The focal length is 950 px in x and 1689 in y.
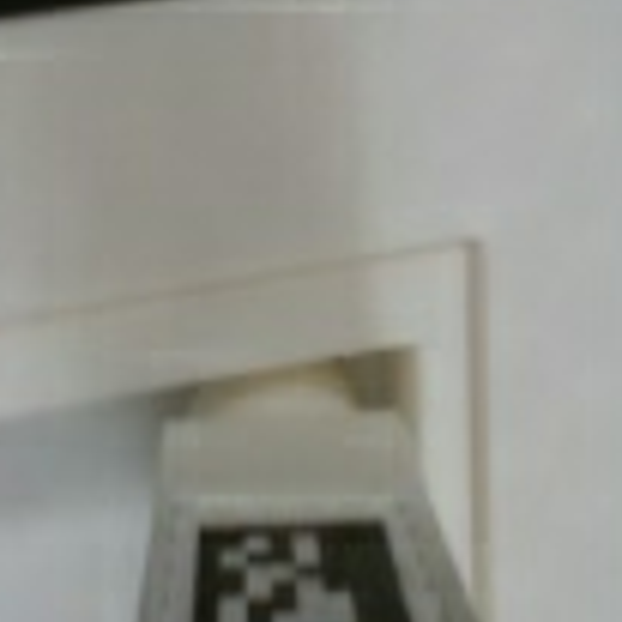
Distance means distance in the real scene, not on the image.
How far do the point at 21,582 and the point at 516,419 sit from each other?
0.08 meters

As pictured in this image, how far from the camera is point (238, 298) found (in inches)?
4.76

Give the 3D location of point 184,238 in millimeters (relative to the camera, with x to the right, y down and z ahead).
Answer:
(-16, -5, 119)

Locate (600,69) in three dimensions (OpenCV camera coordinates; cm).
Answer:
(3.6, -1.7, 12.3)

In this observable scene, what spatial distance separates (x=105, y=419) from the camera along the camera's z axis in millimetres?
147

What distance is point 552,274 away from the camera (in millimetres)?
125

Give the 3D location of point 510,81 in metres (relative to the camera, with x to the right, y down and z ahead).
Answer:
(0.025, -0.016, 0.122)

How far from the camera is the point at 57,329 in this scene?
11.9 centimetres

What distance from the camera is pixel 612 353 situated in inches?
4.99

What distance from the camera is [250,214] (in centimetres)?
12.0

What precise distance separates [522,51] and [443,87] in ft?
0.03

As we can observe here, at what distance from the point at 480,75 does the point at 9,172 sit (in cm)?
5.9

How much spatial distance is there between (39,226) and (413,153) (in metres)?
0.05

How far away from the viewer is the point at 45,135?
116 mm

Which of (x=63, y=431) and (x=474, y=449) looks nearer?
(x=474, y=449)

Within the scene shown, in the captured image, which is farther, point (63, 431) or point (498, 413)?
point (63, 431)

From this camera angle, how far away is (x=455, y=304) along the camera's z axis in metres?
0.12

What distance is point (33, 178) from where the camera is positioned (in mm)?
117

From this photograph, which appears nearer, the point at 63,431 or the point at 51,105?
the point at 51,105
